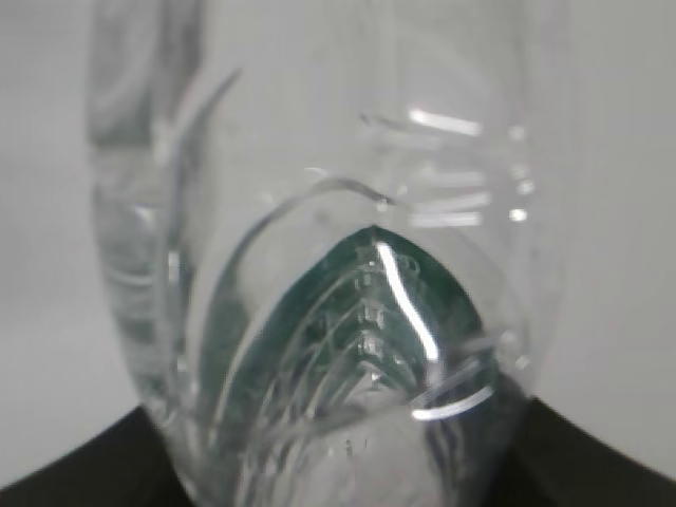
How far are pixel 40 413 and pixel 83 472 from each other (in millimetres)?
234

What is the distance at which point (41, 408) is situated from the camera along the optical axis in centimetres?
26.0

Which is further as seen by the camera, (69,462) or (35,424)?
(35,424)

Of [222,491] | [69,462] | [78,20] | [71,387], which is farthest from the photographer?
[71,387]

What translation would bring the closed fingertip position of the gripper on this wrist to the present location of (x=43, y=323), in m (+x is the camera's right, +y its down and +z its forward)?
(-0.140, 0.017, 0.127)

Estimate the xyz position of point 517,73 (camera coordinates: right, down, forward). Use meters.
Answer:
(0.127, -0.115, 0.375)

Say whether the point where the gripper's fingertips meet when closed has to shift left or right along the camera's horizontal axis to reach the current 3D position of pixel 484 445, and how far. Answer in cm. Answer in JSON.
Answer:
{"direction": "right", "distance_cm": 2.4}

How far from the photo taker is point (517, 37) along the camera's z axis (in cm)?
37.6

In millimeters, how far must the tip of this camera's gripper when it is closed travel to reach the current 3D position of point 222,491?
39

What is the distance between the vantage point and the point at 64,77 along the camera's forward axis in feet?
0.739

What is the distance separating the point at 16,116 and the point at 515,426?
0.217 meters

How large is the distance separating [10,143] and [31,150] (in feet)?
0.034

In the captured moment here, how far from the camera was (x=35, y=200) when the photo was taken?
0.227 m

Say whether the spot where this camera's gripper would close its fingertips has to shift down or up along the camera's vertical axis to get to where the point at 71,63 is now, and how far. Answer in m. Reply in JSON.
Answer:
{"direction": "up", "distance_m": 0.099}

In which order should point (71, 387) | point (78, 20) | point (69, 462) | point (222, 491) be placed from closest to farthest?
point (69, 462), point (222, 491), point (78, 20), point (71, 387)

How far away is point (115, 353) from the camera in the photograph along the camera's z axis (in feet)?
0.984

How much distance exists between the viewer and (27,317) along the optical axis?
239 mm

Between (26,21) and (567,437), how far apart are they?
0.756 ft

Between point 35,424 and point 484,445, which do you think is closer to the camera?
point 484,445

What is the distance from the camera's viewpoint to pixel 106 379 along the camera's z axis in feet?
0.979

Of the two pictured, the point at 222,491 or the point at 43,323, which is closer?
the point at 222,491

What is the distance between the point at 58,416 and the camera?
27.2 cm

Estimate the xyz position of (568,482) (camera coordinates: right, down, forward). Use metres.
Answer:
(0.027, 0.030, 0.063)

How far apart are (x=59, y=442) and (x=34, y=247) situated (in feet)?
0.375

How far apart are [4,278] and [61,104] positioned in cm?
7.9

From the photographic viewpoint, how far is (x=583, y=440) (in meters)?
0.073

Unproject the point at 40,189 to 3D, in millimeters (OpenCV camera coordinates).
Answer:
(-131, -19, 228)
